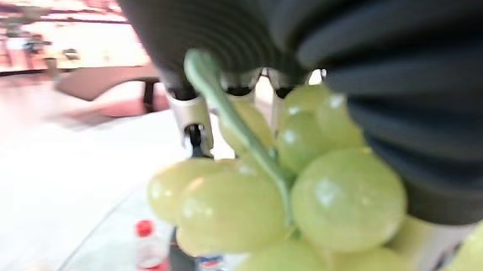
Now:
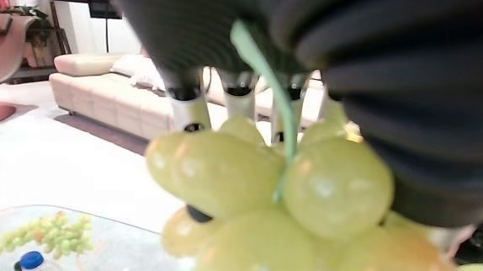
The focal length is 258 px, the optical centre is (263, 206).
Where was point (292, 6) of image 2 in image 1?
on the gripper
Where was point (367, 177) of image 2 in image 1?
moved
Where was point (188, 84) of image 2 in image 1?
on the gripper
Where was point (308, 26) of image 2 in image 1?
on the gripper
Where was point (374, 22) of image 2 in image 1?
on the gripper
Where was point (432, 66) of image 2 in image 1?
on the gripper
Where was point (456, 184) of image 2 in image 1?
on the gripper
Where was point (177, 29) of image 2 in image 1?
on the gripper
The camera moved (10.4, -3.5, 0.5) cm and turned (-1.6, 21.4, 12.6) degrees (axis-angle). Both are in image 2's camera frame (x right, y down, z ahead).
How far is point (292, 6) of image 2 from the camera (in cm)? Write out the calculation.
Same point in image 1: it moves with the camera, so can't triangulate
Depth ≈ 5.1 cm
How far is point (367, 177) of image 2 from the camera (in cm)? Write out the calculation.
Same point in image 1: it moved, so can't triangulate
Depth ≈ 6.1 cm
